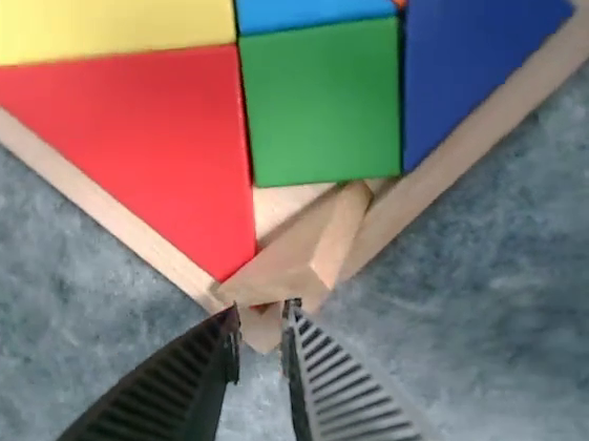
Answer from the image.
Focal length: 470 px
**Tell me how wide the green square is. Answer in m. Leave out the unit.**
0.036

